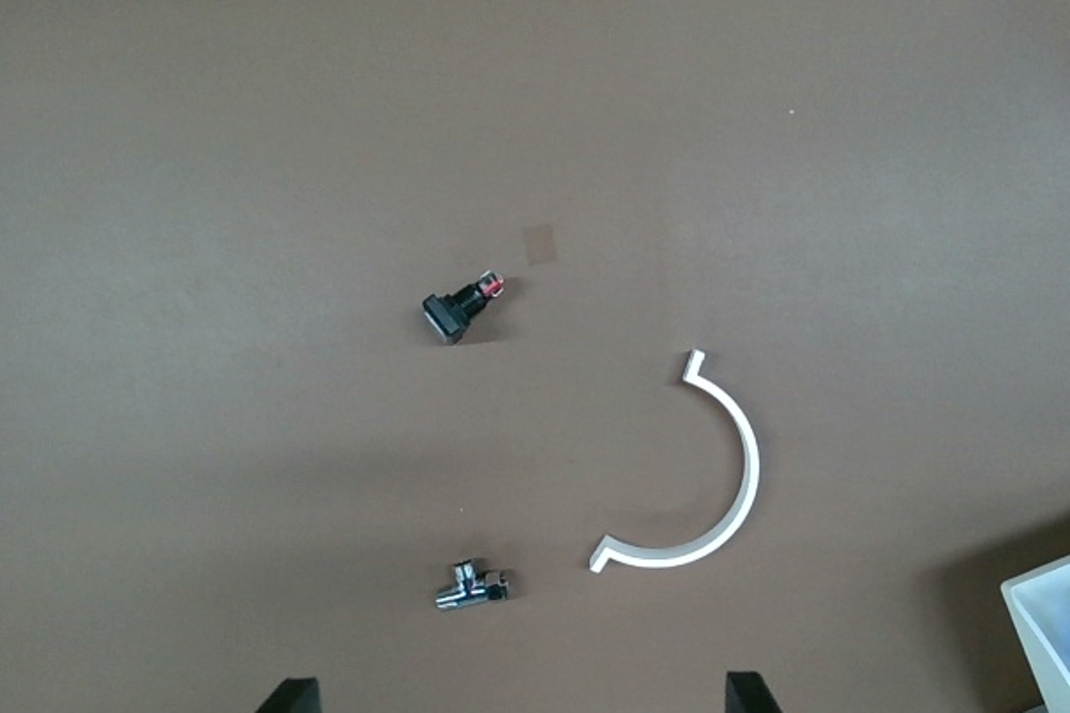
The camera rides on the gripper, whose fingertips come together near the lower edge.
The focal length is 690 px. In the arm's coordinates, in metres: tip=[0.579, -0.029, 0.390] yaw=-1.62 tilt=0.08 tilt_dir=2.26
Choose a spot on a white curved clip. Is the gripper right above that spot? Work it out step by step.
White curved clip: at (645, 556)
Spot straight below the gripper: (587, 438)
Offset right in the picture ~ 0.047 m
Offset up in the picture ~ -0.095 m
Picture right, in the arm's axes = (cos(yaw), sin(yaw)) = (cos(-1.62), sin(-1.62)) = (-0.049, -0.999)
Picture up, in the arm's axes = (-sin(yaw), cos(yaw)) = (0.999, -0.049)
Move = offset right * picture right + offset up * picture up = 0.047 * (-0.049, -0.999) + (-0.095) * (0.999, -0.049) = (-0.097, -0.042) m
Goal = tip + move = (0.579, -0.029) + (-0.097, -0.042) = (0.482, -0.071) m
Distance to move = sqrt((-0.097)**2 + (-0.042)**2) = 0.106 m
Lined up (within 0.02 m)? 0.106 >= 0.02, so no
